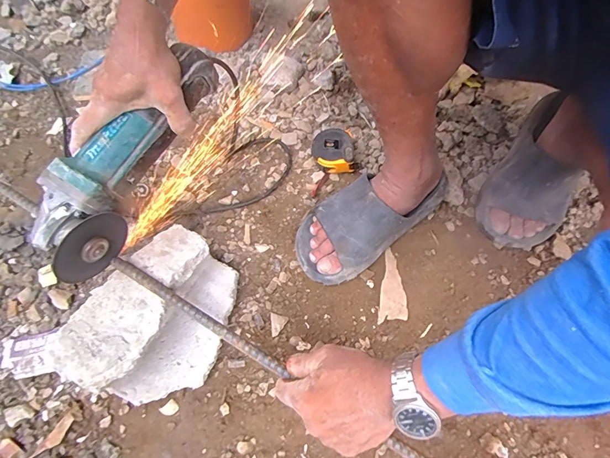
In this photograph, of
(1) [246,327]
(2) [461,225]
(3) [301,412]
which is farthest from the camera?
(2) [461,225]

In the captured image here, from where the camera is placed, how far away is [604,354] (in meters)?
0.20

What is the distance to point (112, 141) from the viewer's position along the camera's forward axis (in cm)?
37.2

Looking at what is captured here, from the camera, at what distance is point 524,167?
0.52 meters

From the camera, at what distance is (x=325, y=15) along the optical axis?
816mm

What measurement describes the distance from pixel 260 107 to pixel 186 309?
0.43 meters

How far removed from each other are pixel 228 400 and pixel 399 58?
41.4 cm

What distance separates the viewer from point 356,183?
529mm

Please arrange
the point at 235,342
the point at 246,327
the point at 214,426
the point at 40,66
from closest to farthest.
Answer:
the point at 235,342, the point at 214,426, the point at 246,327, the point at 40,66

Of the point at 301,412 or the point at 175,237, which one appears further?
the point at 175,237

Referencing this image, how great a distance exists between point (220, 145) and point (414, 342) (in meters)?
0.45

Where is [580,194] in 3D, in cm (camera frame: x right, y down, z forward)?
(45.8, -5.7, 59.3)

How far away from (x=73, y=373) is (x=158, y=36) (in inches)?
13.66

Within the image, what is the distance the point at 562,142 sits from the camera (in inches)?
18.60

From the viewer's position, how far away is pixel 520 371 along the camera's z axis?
0.783 ft

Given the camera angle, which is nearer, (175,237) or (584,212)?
(175,237)

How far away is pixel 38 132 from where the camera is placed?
66.1cm

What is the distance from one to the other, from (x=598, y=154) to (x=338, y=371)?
15.96 inches

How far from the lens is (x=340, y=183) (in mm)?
605

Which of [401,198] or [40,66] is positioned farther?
[40,66]

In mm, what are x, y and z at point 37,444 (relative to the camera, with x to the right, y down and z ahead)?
(-316, 254, 422)

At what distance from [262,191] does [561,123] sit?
44.0 cm

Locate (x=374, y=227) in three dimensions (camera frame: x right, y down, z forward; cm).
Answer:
(9.5, -0.2, 48.6)
